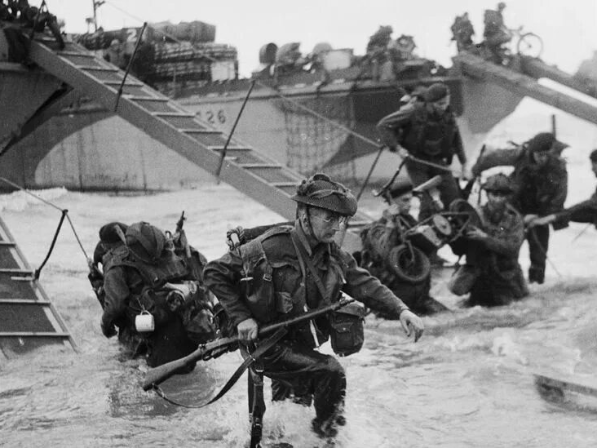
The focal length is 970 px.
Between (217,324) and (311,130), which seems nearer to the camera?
(217,324)

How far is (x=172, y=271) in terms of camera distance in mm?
7270

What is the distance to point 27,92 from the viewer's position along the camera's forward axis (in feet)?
45.4

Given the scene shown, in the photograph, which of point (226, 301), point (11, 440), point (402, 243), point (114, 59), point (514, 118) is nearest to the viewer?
point (226, 301)

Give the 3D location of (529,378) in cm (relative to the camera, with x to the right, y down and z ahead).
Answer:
(173, 116, 727)

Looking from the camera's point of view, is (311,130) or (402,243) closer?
(402,243)

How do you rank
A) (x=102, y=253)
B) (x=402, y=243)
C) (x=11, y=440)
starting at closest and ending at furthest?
(x=11, y=440)
(x=102, y=253)
(x=402, y=243)

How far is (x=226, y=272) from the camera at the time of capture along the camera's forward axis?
16.9 feet

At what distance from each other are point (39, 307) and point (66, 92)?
6.02 m

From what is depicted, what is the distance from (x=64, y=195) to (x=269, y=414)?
18.1 metres

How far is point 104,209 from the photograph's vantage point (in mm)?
22486

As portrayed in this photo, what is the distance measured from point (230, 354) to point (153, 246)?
2142mm

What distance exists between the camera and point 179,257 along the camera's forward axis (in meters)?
7.67

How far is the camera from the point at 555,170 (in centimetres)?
1137

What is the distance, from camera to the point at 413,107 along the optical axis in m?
11.7

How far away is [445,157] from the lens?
1196 cm

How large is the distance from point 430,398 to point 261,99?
52.6 feet

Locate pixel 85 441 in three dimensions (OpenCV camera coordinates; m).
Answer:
(-1.34, 1.36, 6.16)

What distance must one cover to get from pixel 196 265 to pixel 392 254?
232 centimetres

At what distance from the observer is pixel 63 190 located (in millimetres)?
23393

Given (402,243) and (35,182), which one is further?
(35,182)

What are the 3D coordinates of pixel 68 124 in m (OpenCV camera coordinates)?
(-5.68, -2.46, 24.30)

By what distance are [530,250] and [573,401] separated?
17.8 ft
